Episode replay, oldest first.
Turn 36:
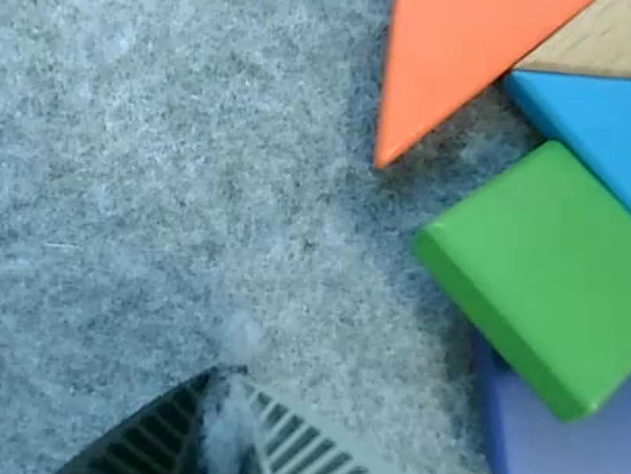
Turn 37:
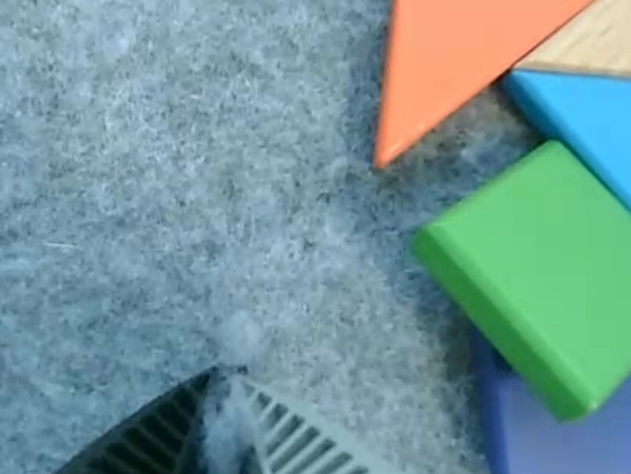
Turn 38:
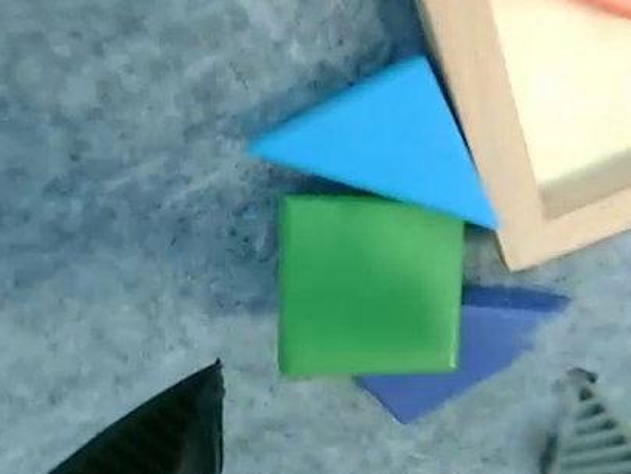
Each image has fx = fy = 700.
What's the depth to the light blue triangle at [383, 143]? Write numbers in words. thirteen centimetres
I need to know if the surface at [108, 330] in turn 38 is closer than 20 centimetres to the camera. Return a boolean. true
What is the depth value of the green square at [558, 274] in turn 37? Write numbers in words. eleven centimetres
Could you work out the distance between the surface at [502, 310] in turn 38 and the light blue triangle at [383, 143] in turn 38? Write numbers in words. five centimetres
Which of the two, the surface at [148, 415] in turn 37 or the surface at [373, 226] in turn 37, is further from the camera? the surface at [373, 226] in turn 37
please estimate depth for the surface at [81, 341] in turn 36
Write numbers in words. thirteen centimetres
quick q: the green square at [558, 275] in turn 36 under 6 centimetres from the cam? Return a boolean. false
